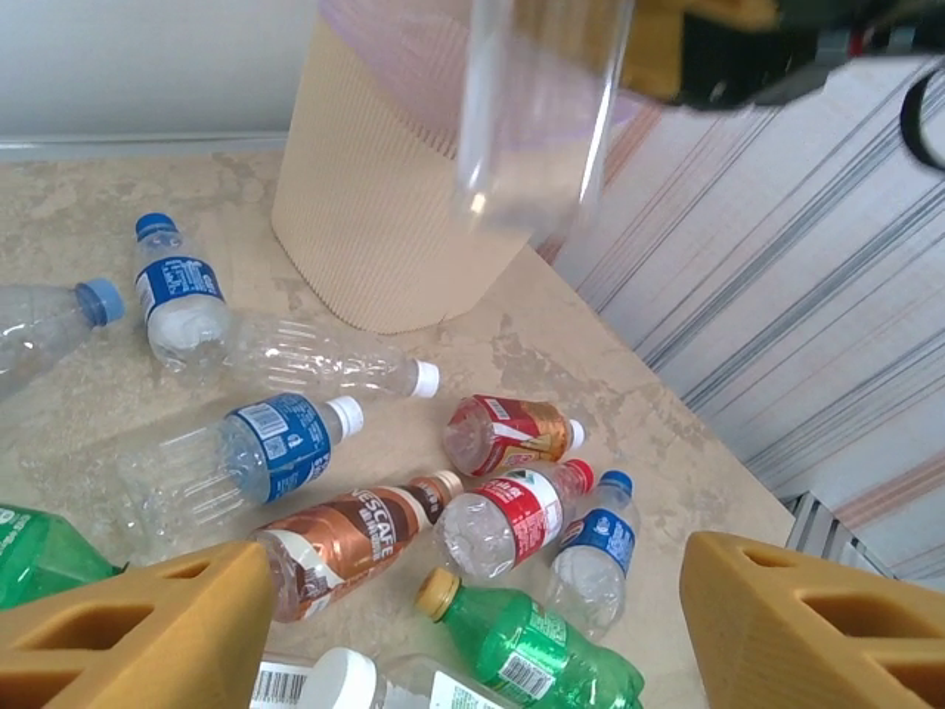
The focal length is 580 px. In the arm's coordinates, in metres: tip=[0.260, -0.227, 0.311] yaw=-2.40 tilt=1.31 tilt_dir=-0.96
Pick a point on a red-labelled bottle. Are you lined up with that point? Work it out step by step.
Red-labelled bottle: at (510, 517)
Going straight down, the gripper lands: below the image
Gap right in the image ≈ 0.142 m
Gap up in the image ≈ 0.165 m
Image right, in the arm's axes = (cos(yaw), sin(yaw)) = (cos(-2.40), sin(-2.40)) = (-0.737, -0.675)
Image up, in the arm's axes = (-sin(yaw), cos(yaw)) = (0.675, -0.737)
Move = gap right × image right + gap up × image up = 0.142 × (-0.737, -0.675) + 0.165 × (0.675, -0.737) = (0.007, -0.217) m
Target = tip + move = (0.260, -0.227) + (0.007, -0.217) = (0.267, -0.444) m
Distance to move = √(0.007² + (-0.217)²) = 0.217 m
Lined up (within 0.02 m)? 0.217 ≥ 0.02, so no
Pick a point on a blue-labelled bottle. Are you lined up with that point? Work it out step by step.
Blue-labelled bottle: at (598, 539)
Going straight down, the gripper lands: below the image
Gap right in the image ≈ 0.233 m
Gap up in the image ≈ 0.181 m
Image right, in the arm's axes = (cos(yaw), sin(yaw)) = (cos(-2.40), sin(-2.40)) = (-0.737, -0.675)
Image up, in the arm's axes = (-sin(yaw), cos(yaw)) = (0.675, -0.737)
Move = gap right × image right + gap up × image up = 0.233 × (-0.737, -0.675) + 0.181 × (0.675, -0.737) = (-0.050, -0.291) m
Target = tip + move = (0.260, -0.227) + (-0.050, -0.291) = (0.210, -0.518) m
Distance to move = √((-0.050)² + (-0.291)²) = 0.295 m
Lined up (within 0.02 m)? 0.295 ≥ 0.02, so no
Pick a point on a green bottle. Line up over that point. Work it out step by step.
Green bottle: at (517, 650)
Going straight down, the gripper lands: below the image
Gap right in the image ≈ 0.154 m
Gap up in the image ≈ 0.087 m
Image right, in the arm's axes = (cos(yaw), sin(yaw)) = (cos(-2.40), sin(-2.40)) = (-0.737, -0.675)
Image up, in the arm's axes = (-sin(yaw), cos(yaw)) = (0.675, -0.737)
Move = gap right × image right + gap up × image up = 0.154 × (-0.737, -0.675) + 0.087 × (0.675, -0.737) = (-0.055, -0.168) m
Target = tip + move = (0.260, -0.227) + (-0.055, -0.168) = (0.205, -0.395) m
Distance to move = √((-0.055)² + (-0.168)²) = 0.177 m
Lined up before moving (within 0.02 m)? 0.177 ≥ 0.02, so no
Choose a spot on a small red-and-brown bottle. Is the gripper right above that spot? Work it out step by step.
Small red-and-brown bottle: at (510, 432)
Going straight down, the gripper lands: below the image
Gap right in the image ≈ 0.151 m
Gap up in the image ≈ 0.248 m
Image right, in the arm's axes = (cos(yaw), sin(yaw)) = (cos(-2.40), sin(-2.40)) = (-0.737, -0.675)
Image up, in the arm's axes = (-sin(yaw), cos(yaw)) = (0.675, -0.737)
Move = gap right × image right + gap up × image up = 0.151 × (-0.737, -0.675) + 0.248 × (0.675, -0.737) = (0.056, -0.285) m
Target = tip + move = (0.260, -0.227) + (0.056, -0.285) = (0.316, -0.512) m
Distance to move = √(0.056² + (-0.285)²) = 0.290 m
Lined up (within 0.02 m)? 0.290 ≥ 0.02, so no
